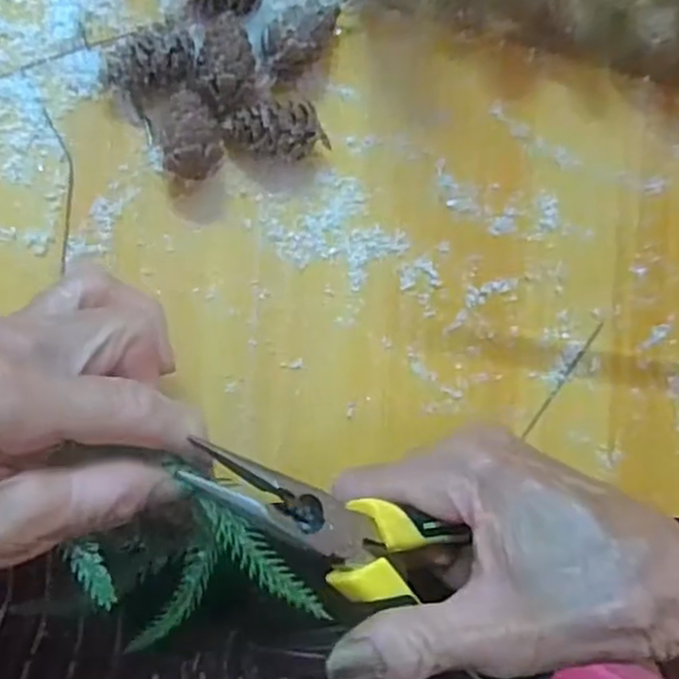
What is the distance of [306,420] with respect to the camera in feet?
0.976

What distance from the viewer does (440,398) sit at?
1.050 ft

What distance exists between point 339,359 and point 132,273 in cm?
9.1

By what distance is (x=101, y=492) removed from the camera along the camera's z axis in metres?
0.195

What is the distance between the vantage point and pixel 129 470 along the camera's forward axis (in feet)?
0.663

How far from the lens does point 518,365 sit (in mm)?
336

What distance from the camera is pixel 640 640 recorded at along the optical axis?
0.228 metres

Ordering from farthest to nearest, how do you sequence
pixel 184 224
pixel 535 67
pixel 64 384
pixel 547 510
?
1. pixel 535 67
2. pixel 184 224
3. pixel 547 510
4. pixel 64 384

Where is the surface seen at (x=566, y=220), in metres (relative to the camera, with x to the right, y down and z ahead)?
(0.096, -0.051, 0.348)

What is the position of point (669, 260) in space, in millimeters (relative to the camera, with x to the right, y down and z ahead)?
(145, -34, 366)

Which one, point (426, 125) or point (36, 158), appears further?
point (426, 125)

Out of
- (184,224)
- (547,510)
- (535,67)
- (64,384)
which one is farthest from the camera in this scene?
(535,67)

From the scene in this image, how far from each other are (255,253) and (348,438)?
0.086 meters

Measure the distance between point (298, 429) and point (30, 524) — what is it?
0.131 metres

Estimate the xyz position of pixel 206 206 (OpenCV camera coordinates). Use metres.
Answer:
(-0.054, -0.052, 0.285)

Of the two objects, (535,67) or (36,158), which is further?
(535,67)

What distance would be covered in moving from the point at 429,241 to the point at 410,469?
0.361 ft

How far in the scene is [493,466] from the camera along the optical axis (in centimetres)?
24.9

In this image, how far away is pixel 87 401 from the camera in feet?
0.607

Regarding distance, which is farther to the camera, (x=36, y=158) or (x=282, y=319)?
(x=282, y=319)

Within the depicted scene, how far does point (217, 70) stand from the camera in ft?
0.884

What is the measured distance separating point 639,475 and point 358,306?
0.506 ft
